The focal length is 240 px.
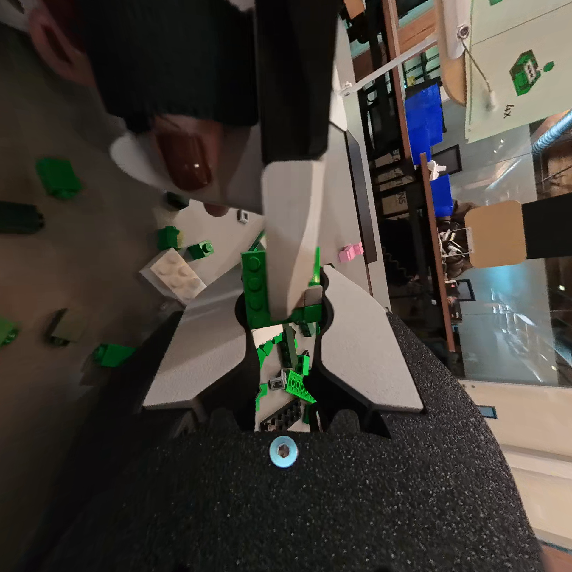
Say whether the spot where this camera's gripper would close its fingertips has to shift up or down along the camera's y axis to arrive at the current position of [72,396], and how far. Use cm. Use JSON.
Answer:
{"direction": "down", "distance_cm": 4.9}

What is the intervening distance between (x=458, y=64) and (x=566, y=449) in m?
4.828

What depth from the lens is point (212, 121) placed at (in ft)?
0.198

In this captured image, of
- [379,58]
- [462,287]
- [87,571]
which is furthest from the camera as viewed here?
[462,287]

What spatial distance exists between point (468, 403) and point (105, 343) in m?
0.125

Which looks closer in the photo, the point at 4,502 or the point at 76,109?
the point at 4,502

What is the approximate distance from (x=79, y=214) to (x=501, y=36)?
17.48 inches

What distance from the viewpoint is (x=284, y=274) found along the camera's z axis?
77mm

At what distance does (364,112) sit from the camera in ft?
6.565

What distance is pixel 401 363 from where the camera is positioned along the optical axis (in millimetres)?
73

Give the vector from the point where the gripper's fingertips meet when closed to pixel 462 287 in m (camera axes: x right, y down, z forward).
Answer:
(1.708, 0.023, 2.179)

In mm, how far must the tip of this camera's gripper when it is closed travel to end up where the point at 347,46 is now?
672

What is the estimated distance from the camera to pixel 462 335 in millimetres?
3349

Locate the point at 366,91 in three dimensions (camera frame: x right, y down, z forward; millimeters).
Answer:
(666, -1617, 1990)

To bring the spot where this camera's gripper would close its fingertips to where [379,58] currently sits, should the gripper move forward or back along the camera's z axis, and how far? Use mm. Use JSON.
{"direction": "forward", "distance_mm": 1351}

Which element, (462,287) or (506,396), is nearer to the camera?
(462,287)

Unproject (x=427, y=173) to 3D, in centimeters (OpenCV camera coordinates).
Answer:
(82.4, -65.6, 139.5)

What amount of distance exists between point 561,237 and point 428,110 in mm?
1043

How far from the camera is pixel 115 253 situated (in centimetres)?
10.3

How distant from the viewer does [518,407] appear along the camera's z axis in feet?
10.365

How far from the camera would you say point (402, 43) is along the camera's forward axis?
6.736 ft

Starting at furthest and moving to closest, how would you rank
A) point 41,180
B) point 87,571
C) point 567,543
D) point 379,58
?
point 567,543 → point 379,58 → point 41,180 → point 87,571

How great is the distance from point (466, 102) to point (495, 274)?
368.7 centimetres

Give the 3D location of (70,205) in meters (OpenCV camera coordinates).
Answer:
(-0.082, -0.031, 0.092)

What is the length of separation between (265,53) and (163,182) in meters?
0.044

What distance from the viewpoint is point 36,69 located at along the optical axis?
0.289ft

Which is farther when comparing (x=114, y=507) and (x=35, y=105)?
(x=35, y=105)
